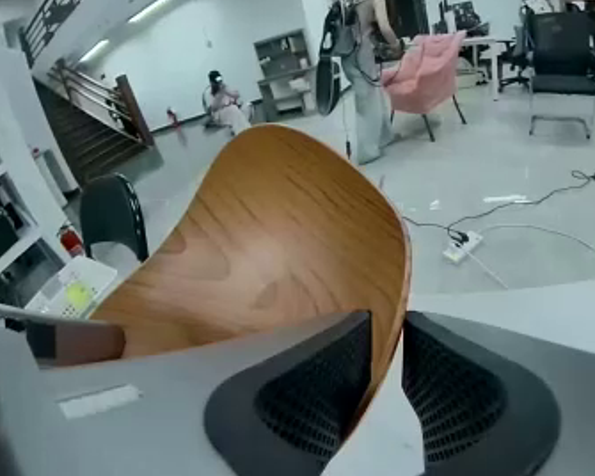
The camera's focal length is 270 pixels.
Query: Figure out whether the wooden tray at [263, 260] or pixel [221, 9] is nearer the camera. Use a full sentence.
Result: Comparing how far pixel [221, 9] and the wooden tray at [263, 260] are from the camera, the nearer is the wooden tray at [263, 260].
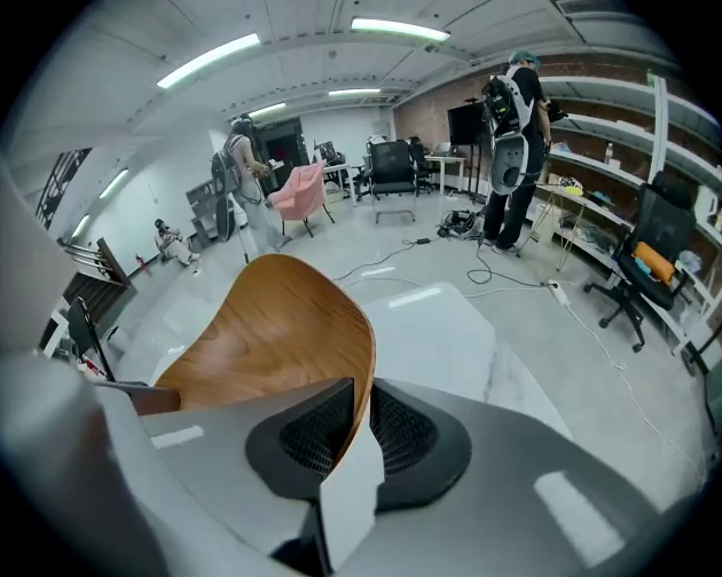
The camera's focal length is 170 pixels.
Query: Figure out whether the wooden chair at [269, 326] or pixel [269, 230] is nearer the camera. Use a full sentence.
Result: Comparing how far pixel [269, 230] and the wooden chair at [269, 326] are from the camera, the nearer is the wooden chair at [269, 326].
